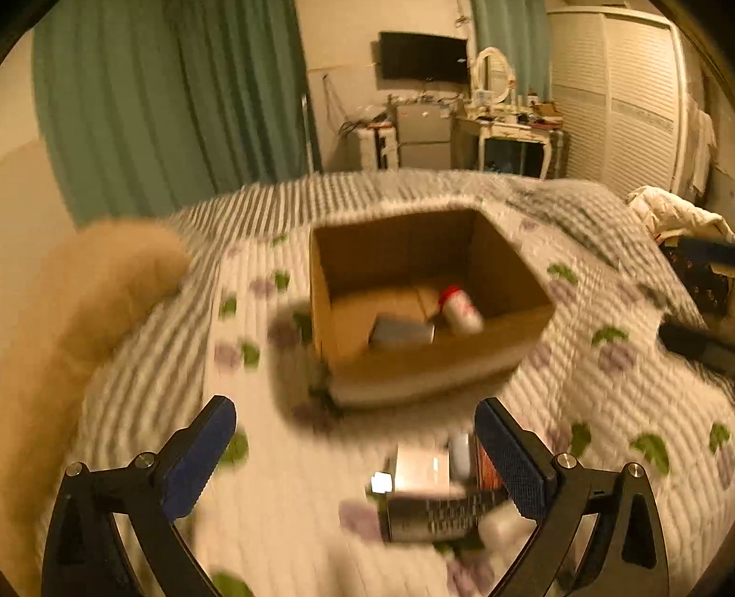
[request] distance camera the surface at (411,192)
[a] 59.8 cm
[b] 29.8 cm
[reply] [a] 59.8 cm
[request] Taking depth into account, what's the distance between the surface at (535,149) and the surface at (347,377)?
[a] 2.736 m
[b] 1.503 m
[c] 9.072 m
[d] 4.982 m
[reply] [a] 2.736 m
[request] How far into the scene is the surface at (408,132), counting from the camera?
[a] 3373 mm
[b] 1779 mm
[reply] [b] 1779 mm
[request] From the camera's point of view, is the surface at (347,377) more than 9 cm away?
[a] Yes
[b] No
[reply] [a] Yes
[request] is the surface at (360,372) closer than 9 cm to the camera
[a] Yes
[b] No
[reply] [b] No
